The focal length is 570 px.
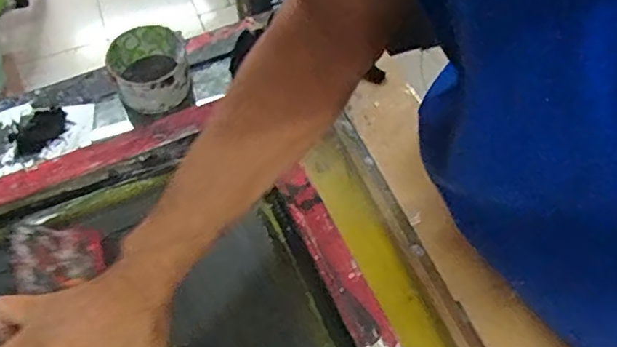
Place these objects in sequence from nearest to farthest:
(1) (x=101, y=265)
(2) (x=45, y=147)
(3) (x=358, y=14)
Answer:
(3) (x=358, y=14) < (1) (x=101, y=265) < (2) (x=45, y=147)

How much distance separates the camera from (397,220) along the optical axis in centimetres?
52.4

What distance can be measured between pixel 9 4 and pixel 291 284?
4.259ft

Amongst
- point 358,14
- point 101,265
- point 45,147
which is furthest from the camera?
point 45,147

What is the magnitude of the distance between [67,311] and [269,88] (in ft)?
0.68

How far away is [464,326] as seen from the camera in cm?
48.2

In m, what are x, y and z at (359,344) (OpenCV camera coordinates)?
(0.036, 0.125, 0.425)

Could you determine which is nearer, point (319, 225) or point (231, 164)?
point (231, 164)

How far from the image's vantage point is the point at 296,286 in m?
0.48

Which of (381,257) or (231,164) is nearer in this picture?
(231,164)

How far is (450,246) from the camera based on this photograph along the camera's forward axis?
51.0 centimetres

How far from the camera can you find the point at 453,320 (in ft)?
1.59

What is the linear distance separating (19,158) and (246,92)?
28.6 cm

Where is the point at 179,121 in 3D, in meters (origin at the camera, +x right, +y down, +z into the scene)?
(-0.123, -0.049, 0.524)

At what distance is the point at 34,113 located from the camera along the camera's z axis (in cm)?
56.6

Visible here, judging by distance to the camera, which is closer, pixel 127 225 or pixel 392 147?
pixel 127 225

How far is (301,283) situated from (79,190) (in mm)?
222

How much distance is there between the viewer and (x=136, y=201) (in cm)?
51.3

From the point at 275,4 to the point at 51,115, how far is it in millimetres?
1274

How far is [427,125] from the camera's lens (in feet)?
1.50

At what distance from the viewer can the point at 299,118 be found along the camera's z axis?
1.330 ft

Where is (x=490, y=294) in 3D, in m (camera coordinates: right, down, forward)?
(0.147, 0.100, 0.492)

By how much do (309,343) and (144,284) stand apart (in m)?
0.15
